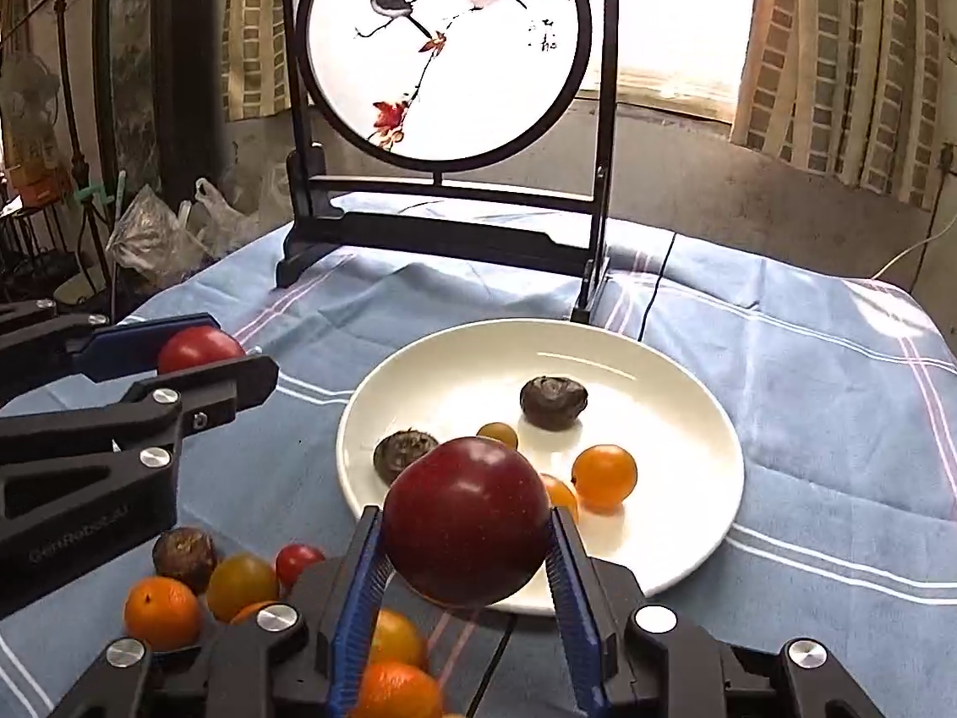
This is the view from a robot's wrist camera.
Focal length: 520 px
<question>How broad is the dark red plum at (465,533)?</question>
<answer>Around 0.038 m.</answer>
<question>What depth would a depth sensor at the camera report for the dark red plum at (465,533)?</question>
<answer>Around 0.104 m.</answer>
